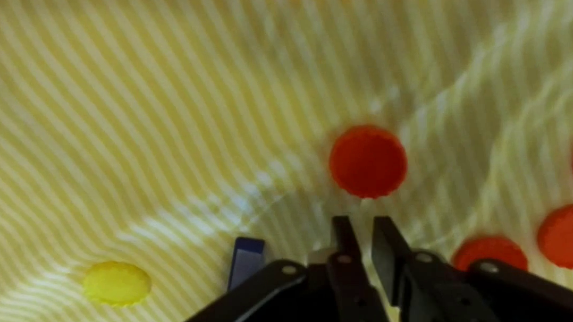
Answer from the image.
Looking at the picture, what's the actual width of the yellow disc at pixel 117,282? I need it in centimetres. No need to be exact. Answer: 3 cm.
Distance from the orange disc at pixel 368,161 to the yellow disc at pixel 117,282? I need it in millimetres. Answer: 141 mm.
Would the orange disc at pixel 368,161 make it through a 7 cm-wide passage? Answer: Yes.
